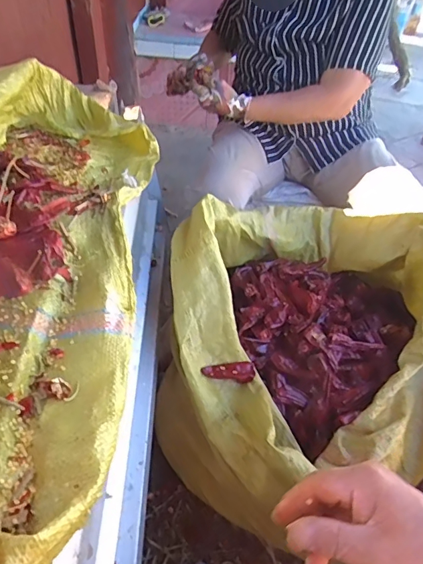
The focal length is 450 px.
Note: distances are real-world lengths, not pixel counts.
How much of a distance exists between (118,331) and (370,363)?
1.695ft

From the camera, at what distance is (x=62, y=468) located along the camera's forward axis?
33.9 centimetres

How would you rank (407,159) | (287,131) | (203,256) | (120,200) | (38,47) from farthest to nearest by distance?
(407,159) → (38,47) → (287,131) → (203,256) → (120,200)

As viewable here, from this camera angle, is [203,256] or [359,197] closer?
[203,256]

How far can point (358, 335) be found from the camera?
2.732 feet

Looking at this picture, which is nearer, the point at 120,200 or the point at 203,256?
the point at 120,200

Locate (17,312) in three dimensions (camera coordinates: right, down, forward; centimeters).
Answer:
(-19.7, 3.1, 45.6)

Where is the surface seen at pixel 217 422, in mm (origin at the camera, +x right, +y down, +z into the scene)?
(10, 227, 727)

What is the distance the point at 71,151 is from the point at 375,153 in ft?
2.215

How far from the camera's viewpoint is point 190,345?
2.470 ft

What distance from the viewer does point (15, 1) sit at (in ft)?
4.639

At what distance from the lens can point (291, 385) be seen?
2.590 feet

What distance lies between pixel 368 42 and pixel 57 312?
0.856m

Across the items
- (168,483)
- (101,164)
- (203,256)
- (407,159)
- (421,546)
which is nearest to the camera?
(421,546)

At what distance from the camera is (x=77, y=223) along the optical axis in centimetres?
57.5

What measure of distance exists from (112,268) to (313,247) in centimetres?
58.1

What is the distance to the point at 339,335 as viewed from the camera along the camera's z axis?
2.574 feet

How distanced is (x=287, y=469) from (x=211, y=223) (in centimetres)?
42.8

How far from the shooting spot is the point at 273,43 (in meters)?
0.967

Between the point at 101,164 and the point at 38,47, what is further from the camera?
the point at 38,47

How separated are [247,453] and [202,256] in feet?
1.049

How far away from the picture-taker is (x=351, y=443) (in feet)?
2.271

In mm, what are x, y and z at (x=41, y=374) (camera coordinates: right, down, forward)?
(-160, 87, 421)
